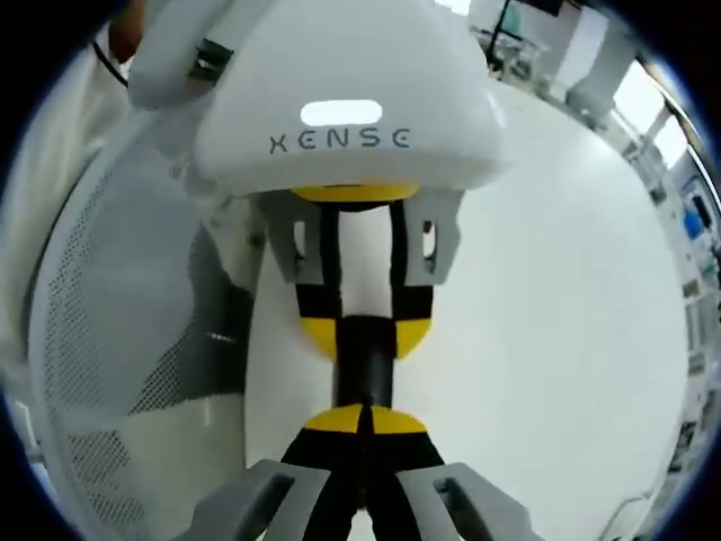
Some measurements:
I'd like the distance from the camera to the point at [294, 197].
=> The depth is 3.9 in.
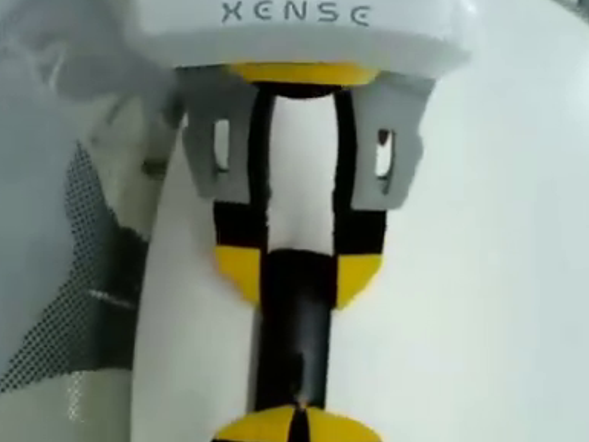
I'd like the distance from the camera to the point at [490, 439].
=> The depth is 6.3 in.
